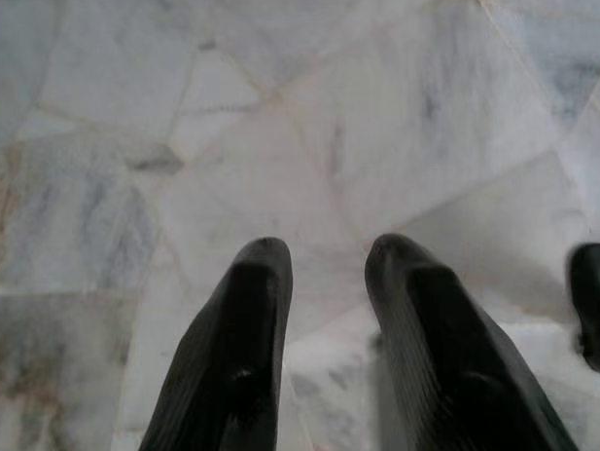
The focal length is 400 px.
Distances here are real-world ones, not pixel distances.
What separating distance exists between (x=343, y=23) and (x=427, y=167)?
0.299 m

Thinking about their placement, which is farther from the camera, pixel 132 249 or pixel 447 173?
pixel 132 249

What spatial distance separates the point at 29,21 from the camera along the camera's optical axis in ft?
2.868

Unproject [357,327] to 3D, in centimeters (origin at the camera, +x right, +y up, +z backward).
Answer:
(10.0, -17.8, -69.2)

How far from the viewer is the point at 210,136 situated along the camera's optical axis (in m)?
0.761

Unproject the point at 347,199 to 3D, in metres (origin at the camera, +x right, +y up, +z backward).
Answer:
(0.084, 0.046, -0.699)

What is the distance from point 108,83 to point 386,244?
908 millimetres

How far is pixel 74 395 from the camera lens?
84.3 centimetres

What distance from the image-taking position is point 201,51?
0.782 metres

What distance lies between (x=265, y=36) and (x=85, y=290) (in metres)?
0.632

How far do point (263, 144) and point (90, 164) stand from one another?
1.269ft

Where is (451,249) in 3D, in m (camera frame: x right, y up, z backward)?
(0.256, -0.041, -0.666)

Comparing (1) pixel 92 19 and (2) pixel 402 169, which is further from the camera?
(1) pixel 92 19

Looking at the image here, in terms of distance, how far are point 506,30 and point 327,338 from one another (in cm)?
60.4

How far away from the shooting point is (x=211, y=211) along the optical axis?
0.753m

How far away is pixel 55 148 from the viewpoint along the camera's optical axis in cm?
85.2

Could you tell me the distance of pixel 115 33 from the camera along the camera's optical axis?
0.839 metres

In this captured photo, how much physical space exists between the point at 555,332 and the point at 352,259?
13.50 inches

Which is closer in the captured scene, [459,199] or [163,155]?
[459,199]

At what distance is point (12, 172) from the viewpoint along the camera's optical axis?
87.0 centimetres

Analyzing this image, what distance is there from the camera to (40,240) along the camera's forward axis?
85.3cm
